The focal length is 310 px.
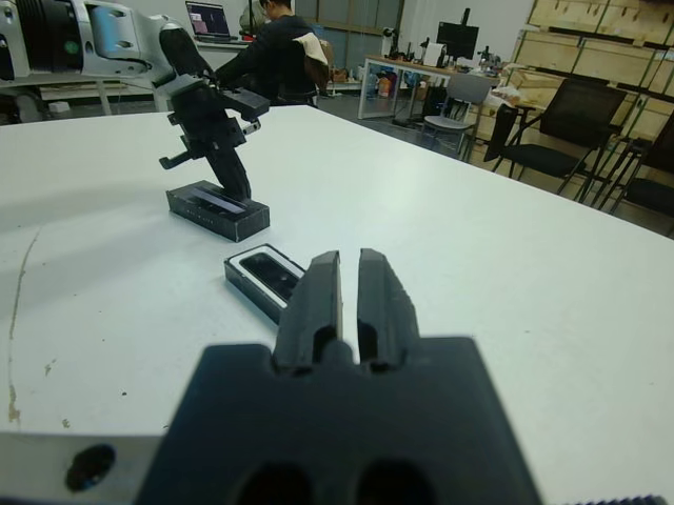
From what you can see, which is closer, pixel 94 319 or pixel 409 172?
pixel 94 319

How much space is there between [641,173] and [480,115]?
1.34 meters

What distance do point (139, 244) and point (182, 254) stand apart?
48 millimetres

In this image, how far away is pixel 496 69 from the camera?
345.7cm

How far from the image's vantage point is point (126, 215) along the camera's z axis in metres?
0.36

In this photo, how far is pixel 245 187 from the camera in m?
0.39

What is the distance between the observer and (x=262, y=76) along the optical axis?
1.90 m

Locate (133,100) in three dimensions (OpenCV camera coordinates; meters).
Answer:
(-2.094, -1.657, 3.016)

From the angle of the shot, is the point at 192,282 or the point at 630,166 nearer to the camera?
the point at 192,282

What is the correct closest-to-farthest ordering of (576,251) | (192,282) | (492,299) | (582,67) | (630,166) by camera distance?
(192,282)
(492,299)
(576,251)
(630,166)
(582,67)

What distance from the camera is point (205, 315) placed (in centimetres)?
25.8

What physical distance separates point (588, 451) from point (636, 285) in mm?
268

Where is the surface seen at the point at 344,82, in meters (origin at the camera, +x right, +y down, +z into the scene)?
(-0.041, -2.653, 4.414)

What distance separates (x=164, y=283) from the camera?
11.07 inches

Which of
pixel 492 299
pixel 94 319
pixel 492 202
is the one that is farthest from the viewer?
pixel 492 202

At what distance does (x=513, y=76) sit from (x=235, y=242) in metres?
3.77

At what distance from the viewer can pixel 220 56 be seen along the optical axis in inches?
113.32

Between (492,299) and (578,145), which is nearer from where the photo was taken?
(492,299)

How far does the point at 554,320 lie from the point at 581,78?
350.6 centimetres

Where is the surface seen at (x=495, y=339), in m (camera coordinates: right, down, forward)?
(0.131, 0.061, 0.276)

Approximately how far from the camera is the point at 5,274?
0.870 feet

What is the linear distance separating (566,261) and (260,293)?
1.232ft

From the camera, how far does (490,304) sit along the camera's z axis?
313 mm
